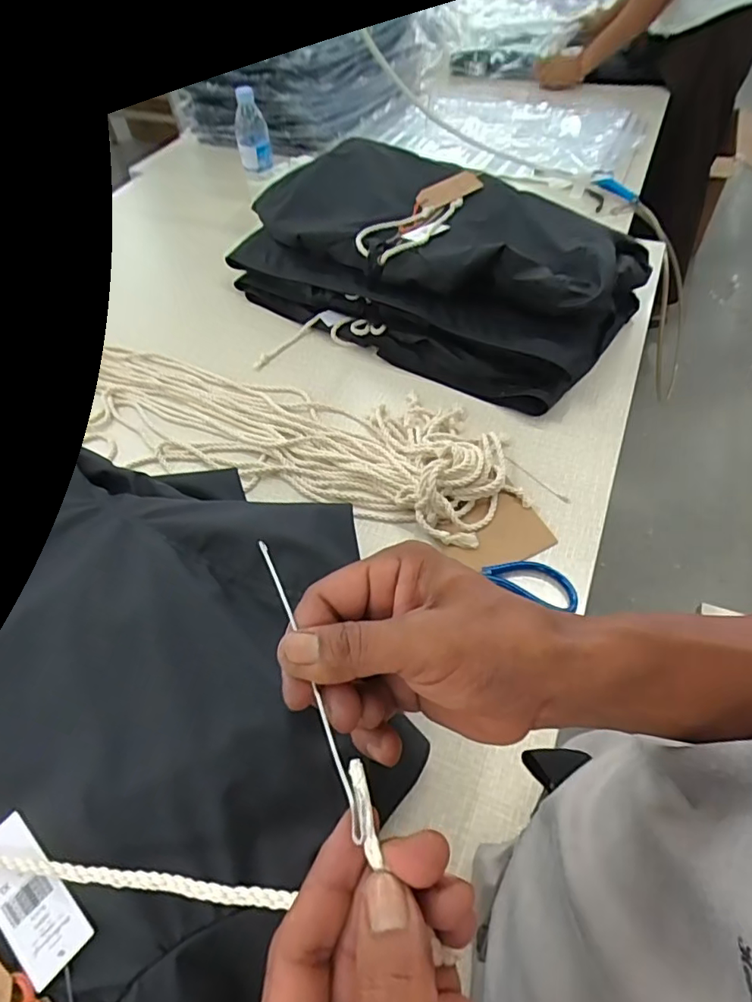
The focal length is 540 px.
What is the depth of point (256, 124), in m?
1.05
